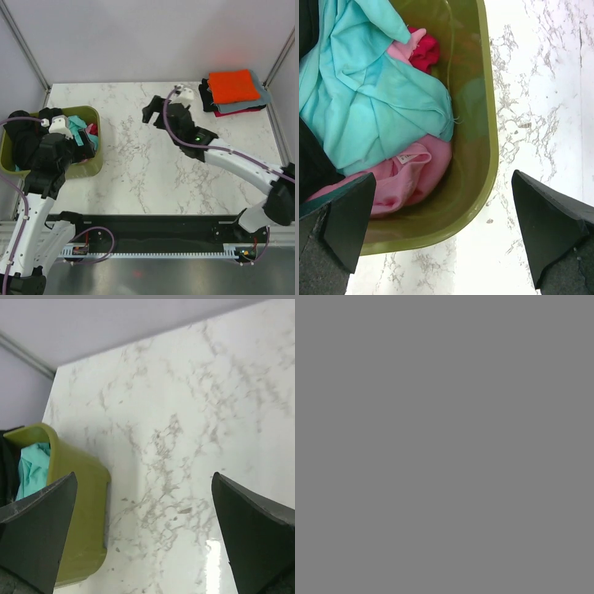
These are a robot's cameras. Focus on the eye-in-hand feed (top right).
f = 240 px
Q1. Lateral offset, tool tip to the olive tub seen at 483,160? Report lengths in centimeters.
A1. 3.7 centimeters to the right

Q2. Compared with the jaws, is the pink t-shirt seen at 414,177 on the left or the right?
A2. Left

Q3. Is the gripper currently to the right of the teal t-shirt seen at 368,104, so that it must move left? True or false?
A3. True

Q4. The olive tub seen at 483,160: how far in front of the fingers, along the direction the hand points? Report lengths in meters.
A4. 0.050 meters

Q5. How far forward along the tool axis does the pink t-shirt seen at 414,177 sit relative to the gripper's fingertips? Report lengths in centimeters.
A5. 6.5 centimeters

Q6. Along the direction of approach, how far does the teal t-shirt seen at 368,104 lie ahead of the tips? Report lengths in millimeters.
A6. 124 millimeters

